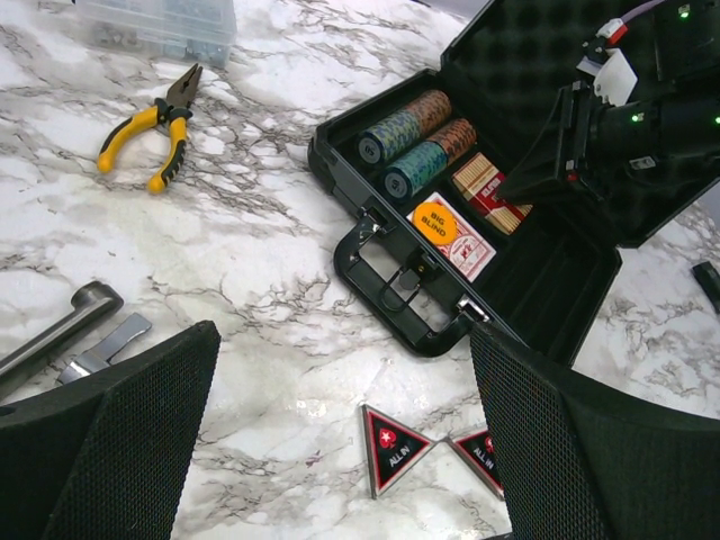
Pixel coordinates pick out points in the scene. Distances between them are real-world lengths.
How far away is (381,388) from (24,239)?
0.964 ft

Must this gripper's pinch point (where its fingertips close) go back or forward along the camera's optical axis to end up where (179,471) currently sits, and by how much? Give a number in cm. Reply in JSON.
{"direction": "back", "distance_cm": 3.2}

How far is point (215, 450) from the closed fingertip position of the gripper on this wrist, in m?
0.210

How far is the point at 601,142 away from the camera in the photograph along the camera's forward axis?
0.401m

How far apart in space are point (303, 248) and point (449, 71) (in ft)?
0.945

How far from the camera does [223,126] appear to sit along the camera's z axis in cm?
42.7

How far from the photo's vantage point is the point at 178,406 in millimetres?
116

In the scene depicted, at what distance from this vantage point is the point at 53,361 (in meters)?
0.286

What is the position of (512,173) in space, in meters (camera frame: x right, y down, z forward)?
(0.159, -0.109, 0.471)

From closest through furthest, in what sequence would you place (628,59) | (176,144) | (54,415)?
(54,415), (176,144), (628,59)

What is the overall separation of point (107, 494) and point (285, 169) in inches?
14.97

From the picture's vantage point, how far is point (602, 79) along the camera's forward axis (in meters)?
0.429

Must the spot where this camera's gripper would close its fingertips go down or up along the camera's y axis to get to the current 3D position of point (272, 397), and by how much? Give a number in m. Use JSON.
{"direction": "down", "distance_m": 0.074}

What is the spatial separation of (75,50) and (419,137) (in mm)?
340

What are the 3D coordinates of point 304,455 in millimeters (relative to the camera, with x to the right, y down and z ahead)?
(-44, 133, 326)

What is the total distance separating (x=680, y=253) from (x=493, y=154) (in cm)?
36.6

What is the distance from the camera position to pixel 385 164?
17.69 inches

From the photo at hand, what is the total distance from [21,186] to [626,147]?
0.498 m

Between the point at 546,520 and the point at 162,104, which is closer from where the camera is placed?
the point at 546,520

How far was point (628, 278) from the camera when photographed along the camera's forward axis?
1.898 ft

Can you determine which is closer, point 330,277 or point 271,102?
point 330,277

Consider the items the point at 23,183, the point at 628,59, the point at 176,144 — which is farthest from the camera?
the point at 628,59

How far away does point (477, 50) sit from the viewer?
0.520m

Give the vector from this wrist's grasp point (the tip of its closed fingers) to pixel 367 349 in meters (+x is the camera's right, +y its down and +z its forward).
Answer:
(0.010, 0.045, 0.235)

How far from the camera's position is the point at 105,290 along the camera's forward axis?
301mm

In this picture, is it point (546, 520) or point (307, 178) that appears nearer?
point (546, 520)

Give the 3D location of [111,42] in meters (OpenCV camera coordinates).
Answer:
(-0.241, -0.224, 0.418)
